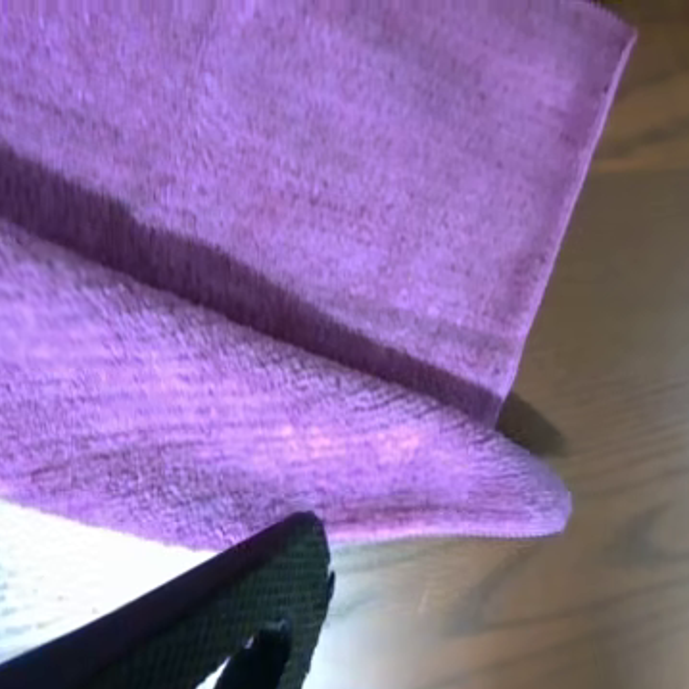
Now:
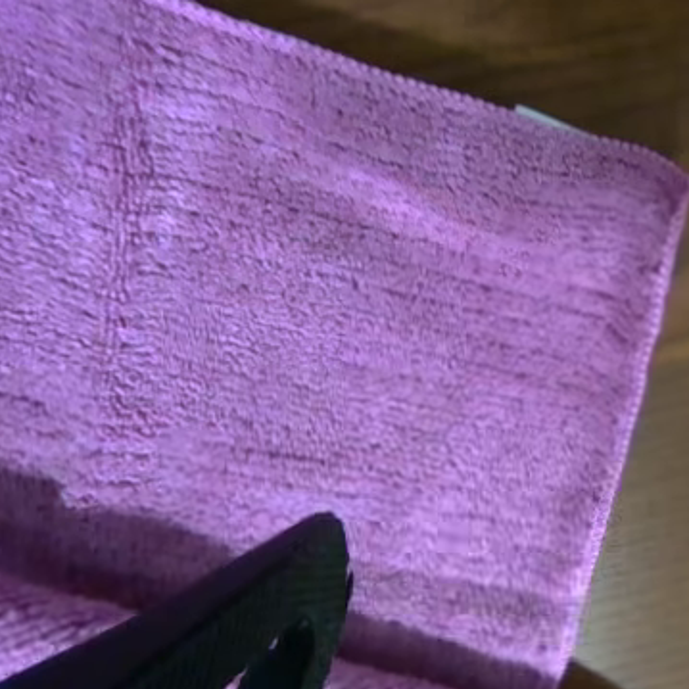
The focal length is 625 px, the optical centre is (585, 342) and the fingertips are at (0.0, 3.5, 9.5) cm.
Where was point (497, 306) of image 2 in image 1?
[488, 111]
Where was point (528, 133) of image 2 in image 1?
out of view
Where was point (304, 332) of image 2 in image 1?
[349, 108]
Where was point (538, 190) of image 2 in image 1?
[537, 26]
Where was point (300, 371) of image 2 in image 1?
[341, 138]
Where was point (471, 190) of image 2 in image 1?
[492, 16]
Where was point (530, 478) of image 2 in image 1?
[496, 244]
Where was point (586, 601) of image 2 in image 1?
[526, 340]
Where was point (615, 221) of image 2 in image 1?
[577, 58]
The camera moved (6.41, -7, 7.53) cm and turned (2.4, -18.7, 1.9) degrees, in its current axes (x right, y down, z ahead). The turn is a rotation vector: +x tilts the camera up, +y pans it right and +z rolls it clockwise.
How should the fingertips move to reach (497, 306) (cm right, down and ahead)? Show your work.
Same point in image 1: (488, 111)
Lens distortion: small
With the camera's turn undone = (488, 111) rotated by (-2.4, 18.7, -1.9) degrees = (687, 140)
Parallax in x = 687 − 497 = 190 px
Pixels from centre = 687 − 585 = 102 px
Depth = (focal length × move right − pixels from centre × move ahead) ÷ parallax = (625 × 6.41 − 102 × 7.53) ÷ 190 = (4006.25 − 768.06) ÷ 190 = 3238.19 ÷ 190 = 17.0 cm
Right of the camera = (x − centre x) × depth ÷ focal length = (497 − 585) × 17.0 ÷ 625 = -2.4 cm
Down from the camera = (y − centre y) × depth ÷ focal length = (306 − 342) × 17.0 ÷ 625 = -1.0 cm
Offset = (right, down, depth) − fingertips = (-2.4, -1.0, 17.0) − (0.0, 3.5, 9.5) = (-2.4, -4.5, 7.5) cm
Would closing now pinch that exact spot? no
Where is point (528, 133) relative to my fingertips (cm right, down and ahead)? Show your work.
Same point in image 1: out of view, so can't triangulate
Depth by eye ≈ 14.9 cm
Right of the camera = (x − centre x) × depth ÷ focal length = (528 − 585) × 14.9 ÷ 625 = -1.4 cm
Down from the camera = (y − centre y) × depth ÷ focal length = (133 − 342) × 14.9 ÷ 625 = -5.0 cm
Offset = (right, down, depth) − fingertips = (-1.4, -5.0, 14.9) − (0.0, 3.5, 9.5) = (-1.4, -8.5, 5.4) cm
Would closing now pinch that exact spot? no
